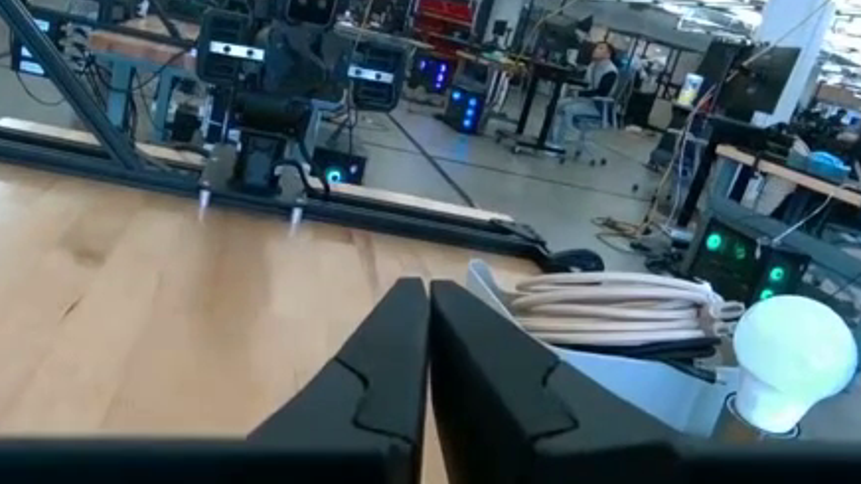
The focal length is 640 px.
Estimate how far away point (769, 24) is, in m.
4.307
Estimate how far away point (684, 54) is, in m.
4.814
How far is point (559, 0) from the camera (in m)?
4.890
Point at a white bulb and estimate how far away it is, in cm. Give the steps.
Position in the image: (792, 338)
Endpoints: (737, 394), (838, 316)
Apparent size = sqrt((838 - 737)^2 + (394 - 316)^2) = 128 px
Actual size: about 7.0 cm
Distance = focal length * actual size / apparent size = 640 * 7.0 / 128 = 35.0 cm
